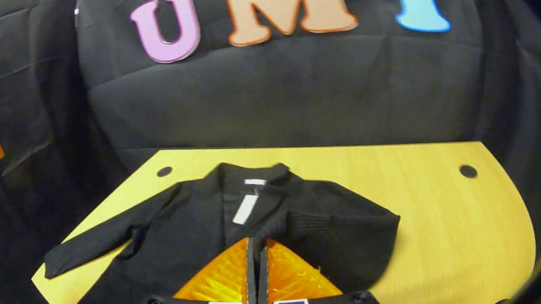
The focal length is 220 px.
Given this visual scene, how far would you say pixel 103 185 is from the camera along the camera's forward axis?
923mm

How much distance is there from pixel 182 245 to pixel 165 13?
0.780m

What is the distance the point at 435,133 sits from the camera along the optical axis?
0.535 meters

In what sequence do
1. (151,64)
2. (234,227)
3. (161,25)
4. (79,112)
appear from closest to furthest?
(234,227) → (161,25) → (151,64) → (79,112)

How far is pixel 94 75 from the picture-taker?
0.753 m

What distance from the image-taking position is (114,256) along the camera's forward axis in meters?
0.338

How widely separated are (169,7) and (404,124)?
0.837 metres

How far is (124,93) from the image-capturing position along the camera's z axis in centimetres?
76.5

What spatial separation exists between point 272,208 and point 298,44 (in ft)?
1.551

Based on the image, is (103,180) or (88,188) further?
(103,180)

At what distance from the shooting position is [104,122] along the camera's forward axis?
0.876m

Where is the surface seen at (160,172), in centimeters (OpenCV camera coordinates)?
(-35.4, 7.2, 66.3)

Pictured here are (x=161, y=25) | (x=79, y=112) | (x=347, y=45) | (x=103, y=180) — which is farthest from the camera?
(x=103, y=180)

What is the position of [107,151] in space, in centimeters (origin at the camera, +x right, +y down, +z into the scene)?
(-84.5, -1.7, 94.9)

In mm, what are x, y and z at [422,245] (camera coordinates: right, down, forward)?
(250, 162, 269)

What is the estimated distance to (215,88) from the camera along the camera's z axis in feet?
2.212

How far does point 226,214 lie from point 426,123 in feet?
1.980

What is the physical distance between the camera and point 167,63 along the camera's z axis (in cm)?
66.2

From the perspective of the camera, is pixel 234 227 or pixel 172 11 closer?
pixel 234 227

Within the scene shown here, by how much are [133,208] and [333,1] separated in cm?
80.8

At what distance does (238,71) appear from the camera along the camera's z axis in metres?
0.627

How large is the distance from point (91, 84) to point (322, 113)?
1.041 m

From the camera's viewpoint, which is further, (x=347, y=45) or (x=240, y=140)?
(x=240, y=140)
